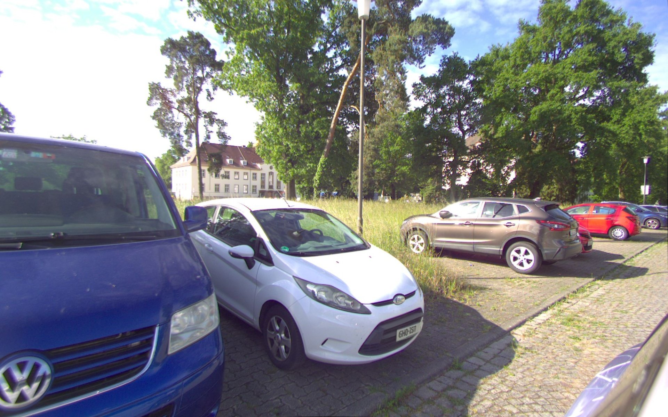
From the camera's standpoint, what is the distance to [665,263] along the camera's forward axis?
863cm

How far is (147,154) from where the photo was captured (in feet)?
9.29

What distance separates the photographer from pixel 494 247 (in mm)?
7873

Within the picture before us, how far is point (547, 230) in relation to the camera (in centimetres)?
710

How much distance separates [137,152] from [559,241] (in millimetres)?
7642

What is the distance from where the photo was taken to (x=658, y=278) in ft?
22.9

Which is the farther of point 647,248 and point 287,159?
point 287,159

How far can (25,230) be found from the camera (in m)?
1.75

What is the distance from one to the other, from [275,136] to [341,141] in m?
6.86

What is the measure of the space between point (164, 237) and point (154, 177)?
2.27 feet

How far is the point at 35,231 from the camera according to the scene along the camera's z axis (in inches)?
68.0

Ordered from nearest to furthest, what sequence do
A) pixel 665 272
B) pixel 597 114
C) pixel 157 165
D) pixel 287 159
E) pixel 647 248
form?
pixel 157 165
pixel 665 272
pixel 647 248
pixel 287 159
pixel 597 114

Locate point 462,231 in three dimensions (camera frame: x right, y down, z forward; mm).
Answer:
(3255, 637, 8419)

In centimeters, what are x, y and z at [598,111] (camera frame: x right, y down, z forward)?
(3175, -1063, 4082)

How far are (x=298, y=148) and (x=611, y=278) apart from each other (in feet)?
102

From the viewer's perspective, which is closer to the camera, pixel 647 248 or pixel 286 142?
pixel 647 248

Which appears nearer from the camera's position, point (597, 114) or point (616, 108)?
point (616, 108)

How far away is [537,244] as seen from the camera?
289 inches

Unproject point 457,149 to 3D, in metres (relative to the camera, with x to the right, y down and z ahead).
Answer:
(14.60, -6.01, 39.34)

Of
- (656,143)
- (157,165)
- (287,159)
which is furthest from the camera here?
(656,143)

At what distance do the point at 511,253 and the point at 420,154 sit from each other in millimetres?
35820

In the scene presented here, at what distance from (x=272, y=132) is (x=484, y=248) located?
2987 cm

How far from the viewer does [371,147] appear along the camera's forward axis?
29289 millimetres
